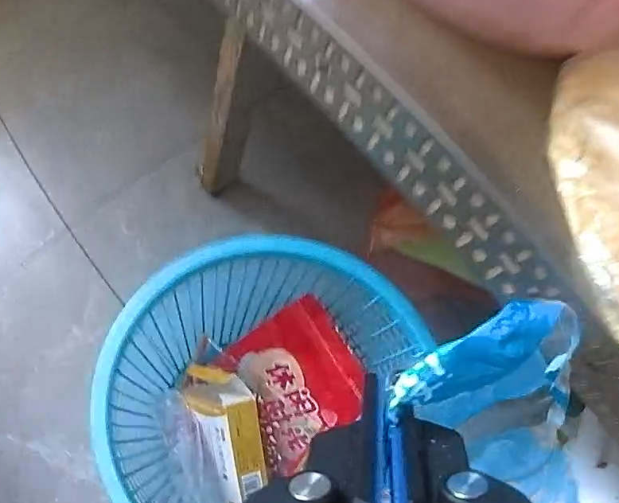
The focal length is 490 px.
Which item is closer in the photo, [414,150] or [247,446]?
[414,150]

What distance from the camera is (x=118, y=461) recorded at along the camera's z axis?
0.271 m

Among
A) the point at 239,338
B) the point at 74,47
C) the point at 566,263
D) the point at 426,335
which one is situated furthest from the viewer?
the point at 74,47

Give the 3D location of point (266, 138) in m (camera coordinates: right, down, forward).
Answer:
(-0.056, -0.140, 0.596)

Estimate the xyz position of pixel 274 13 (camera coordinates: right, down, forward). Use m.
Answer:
(-0.023, -0.133, 0.253)

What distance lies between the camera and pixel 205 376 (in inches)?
15.45

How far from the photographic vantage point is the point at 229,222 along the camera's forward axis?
548mm

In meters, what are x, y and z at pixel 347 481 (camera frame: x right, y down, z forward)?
(0.006, 0.041, 0.081)

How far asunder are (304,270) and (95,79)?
41.9 centimetres

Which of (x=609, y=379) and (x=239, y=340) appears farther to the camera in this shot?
(x=239, y=340)

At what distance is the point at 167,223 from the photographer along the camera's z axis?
0.529 m

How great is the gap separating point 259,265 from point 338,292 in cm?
6.6

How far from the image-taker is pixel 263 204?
56.7 centimetres

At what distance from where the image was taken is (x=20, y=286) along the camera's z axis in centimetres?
46.0

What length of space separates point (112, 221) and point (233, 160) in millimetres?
151

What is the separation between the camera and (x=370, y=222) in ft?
1.954

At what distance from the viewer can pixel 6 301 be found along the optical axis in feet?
1.480

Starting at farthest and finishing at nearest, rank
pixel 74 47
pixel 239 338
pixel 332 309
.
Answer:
pixel 74 47
pixel 239 338
pixel 332 309

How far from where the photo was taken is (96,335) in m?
0.467

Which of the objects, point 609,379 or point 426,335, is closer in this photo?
point 609,379

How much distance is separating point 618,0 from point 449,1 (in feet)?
0.293

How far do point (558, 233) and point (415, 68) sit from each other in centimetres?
11.1

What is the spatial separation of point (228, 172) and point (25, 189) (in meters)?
0.245
